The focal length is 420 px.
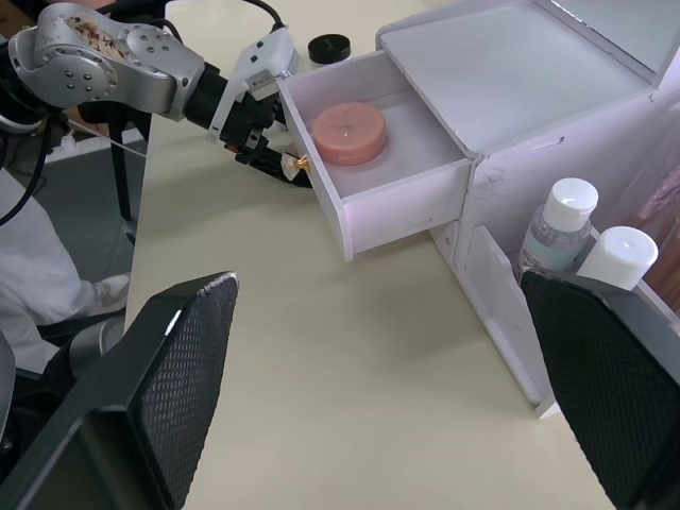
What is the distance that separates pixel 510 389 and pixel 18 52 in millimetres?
429

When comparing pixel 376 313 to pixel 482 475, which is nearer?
pixel 482 475

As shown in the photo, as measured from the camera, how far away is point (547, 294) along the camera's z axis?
3.52 inches

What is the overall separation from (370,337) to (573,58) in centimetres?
24.3

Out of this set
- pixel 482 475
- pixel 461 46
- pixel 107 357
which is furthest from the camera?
pixel 461 46

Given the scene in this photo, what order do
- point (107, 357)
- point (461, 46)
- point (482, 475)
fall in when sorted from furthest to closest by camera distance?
point (461, 46), point (482, 475), point (107, 357)

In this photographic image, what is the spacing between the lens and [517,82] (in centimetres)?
27.7

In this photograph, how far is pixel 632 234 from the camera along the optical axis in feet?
0.65

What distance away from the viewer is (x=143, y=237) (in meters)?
0.40

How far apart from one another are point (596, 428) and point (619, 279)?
0.517 ft

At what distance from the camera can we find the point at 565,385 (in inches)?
3.23

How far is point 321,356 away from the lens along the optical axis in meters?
0.30

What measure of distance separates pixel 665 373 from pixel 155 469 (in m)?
0.07

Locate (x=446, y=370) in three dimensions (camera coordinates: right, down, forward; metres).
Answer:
(0.077, 0.086, 0.292)

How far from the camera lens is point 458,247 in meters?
0.31

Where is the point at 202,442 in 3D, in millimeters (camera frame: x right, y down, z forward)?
(-25, 36, 77)

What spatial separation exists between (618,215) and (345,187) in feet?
0.65

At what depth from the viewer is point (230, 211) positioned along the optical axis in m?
0.40

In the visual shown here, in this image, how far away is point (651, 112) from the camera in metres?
0.25

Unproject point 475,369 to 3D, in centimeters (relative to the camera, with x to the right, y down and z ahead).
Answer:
(9.7, 8.5, 29.1)

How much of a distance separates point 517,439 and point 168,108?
1.196ft

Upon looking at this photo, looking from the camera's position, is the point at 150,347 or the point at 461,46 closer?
the point at 150,347

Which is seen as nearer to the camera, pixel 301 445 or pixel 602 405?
pixel 602 405
